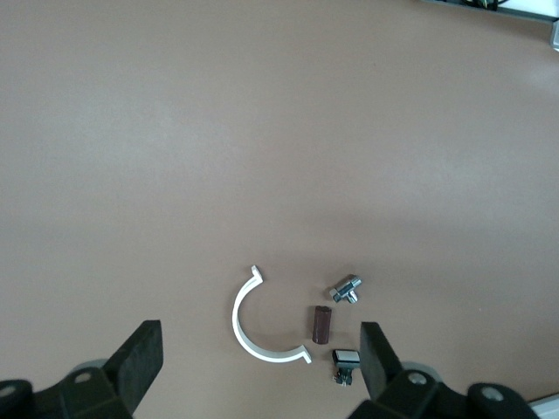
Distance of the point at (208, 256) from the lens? approximately 23.4 inches
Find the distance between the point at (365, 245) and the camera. approximately 23.9 inches
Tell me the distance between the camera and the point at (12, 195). approximately 22.2 inches
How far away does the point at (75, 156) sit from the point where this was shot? approximately 22.2 inches
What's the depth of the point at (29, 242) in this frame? approximately 22.6 inches
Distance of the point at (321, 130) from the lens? approximately 22.9 inches
